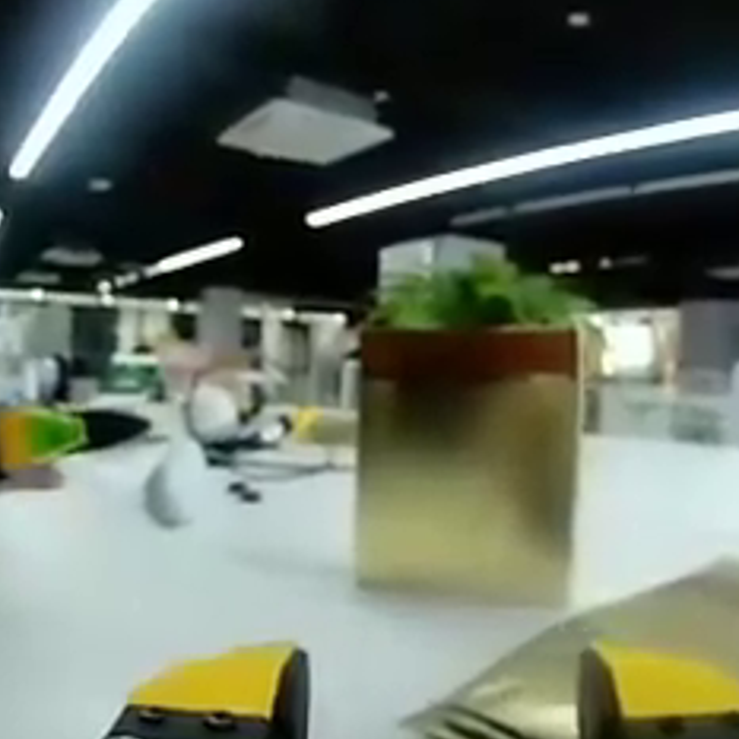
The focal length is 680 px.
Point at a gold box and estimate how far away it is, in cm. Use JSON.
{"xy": [467, 413], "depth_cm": 35.1}
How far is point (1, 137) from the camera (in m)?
4.393
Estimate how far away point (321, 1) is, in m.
3.183
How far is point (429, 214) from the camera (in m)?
5.472
